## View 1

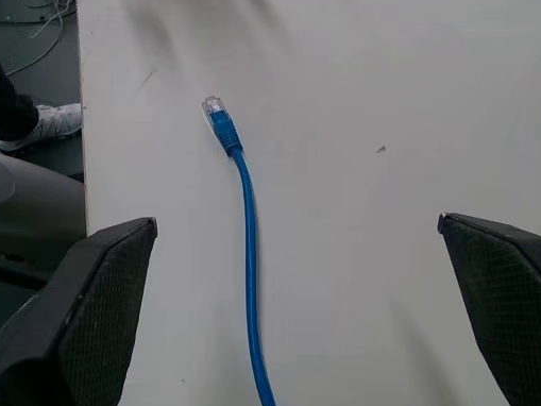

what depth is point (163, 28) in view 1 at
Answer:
about 28.8 cm
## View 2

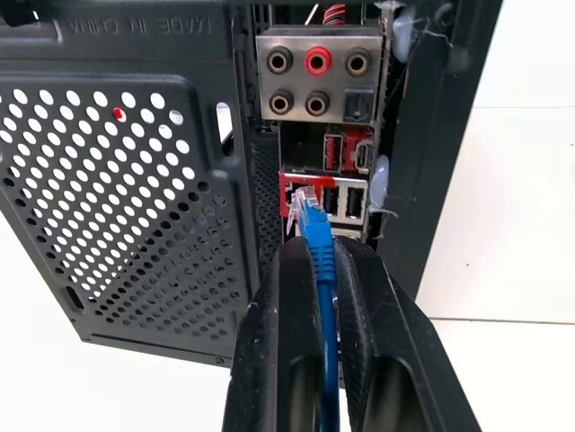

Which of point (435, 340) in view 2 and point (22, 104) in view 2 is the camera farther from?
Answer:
point (22, 104) in view 2
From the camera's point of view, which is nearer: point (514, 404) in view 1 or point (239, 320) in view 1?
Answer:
point (514, 404) in view 1
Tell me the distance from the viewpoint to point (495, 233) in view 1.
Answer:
about 8.4 cm
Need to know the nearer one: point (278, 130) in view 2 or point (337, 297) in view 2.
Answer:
point (337, 297) in view 2
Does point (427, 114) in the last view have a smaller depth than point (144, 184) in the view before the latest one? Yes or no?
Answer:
yes
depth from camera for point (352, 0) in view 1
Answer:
about 30.5 cm
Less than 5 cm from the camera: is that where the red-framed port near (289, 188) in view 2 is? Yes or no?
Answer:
no
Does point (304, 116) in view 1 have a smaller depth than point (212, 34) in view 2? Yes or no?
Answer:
no
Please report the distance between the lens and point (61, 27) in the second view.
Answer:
about 10.3 cm
